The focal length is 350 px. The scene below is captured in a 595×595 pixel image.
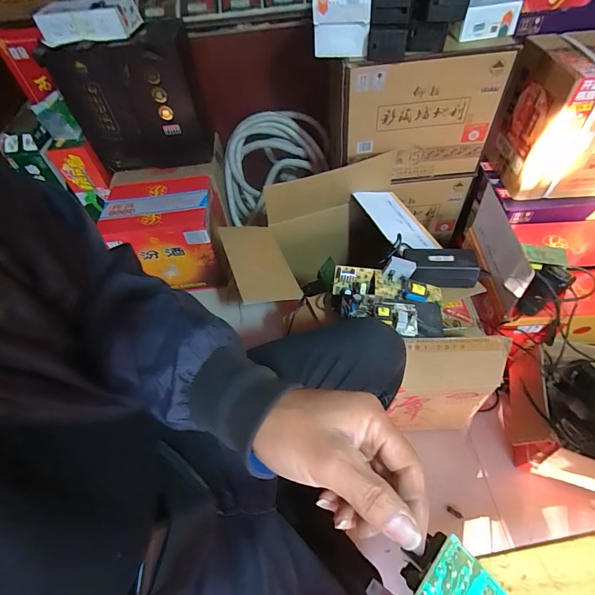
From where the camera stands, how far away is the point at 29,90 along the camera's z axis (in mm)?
1142

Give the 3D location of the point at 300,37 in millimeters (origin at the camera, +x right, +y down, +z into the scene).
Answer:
(8, -765, 1044)

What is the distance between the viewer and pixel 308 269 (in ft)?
3.758

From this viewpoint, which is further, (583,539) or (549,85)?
(549,85)

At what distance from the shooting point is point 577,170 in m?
0.835

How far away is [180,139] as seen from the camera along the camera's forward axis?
43.26 inches

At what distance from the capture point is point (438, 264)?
753mm

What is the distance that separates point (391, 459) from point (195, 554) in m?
0.280

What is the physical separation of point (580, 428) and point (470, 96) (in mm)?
787

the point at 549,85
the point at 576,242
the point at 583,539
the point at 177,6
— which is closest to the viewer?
the point at 583,539

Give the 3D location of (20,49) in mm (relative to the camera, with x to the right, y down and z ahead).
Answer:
(-829, -742, 1060)

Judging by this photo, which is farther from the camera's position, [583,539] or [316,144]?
[316,144]

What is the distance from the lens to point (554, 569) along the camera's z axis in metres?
0.300

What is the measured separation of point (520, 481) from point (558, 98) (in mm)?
846

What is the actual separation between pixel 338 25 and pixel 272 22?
16.07 inches

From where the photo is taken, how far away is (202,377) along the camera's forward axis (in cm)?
27.4

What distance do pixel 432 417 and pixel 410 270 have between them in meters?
0.343

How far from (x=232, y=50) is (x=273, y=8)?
6.28 inches

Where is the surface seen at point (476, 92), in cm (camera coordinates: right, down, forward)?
(41.9, -48.1, 83.0)

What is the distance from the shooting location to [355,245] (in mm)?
1144

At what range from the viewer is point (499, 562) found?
1.010 ft

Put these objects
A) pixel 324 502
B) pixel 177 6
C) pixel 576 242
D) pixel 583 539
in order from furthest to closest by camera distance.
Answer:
pixel 177 6
pixel 576 242
pixel 583 539
pixel 324 502

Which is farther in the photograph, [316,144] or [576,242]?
[316,144]
